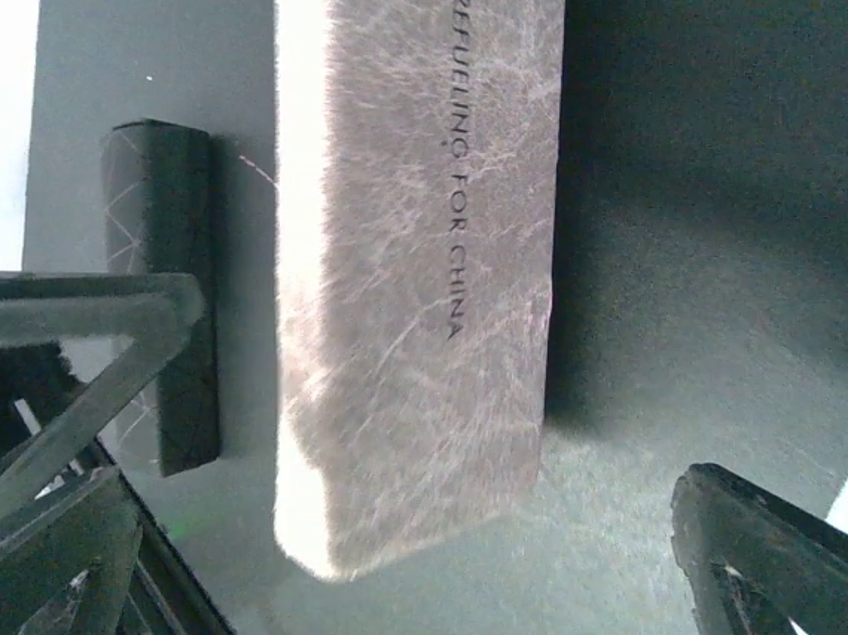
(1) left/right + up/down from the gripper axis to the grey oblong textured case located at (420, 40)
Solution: The gripper should go 0.003 m to the right and 0.067 m up.
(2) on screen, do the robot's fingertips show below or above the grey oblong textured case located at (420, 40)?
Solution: In the photo, the robot's fingertips are below the grey oblong textured case located at (420, 40).
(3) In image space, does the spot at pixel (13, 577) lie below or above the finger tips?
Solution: In the photo, the spot at pixel (13, 577) is below the finger tips.
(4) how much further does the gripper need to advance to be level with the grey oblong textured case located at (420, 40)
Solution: 0.048 m from the fingertips.
